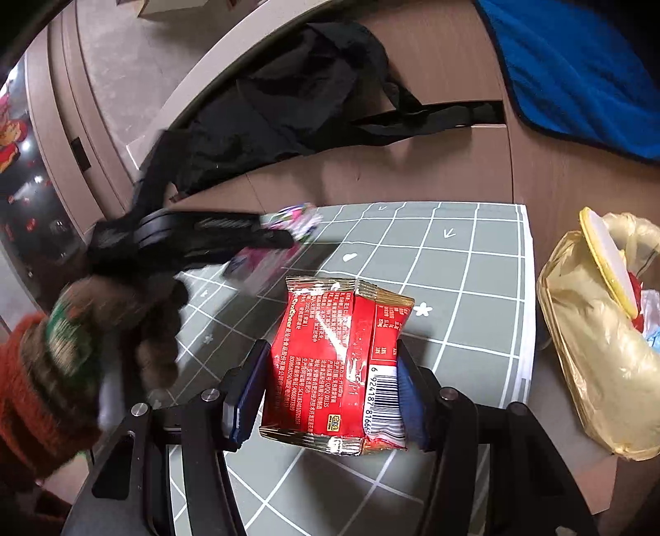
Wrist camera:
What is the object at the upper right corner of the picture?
It is a piece of blue fabric with a dark edge.

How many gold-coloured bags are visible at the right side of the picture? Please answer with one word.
One

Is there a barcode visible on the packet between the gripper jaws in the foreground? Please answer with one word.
Yes

does the camera sit more than 42 mm from the red snack packet seen at (x=336, y=363)
yes

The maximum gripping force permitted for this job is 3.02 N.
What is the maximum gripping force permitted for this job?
The maximum gripping force permitted for this job is 3.02 N.

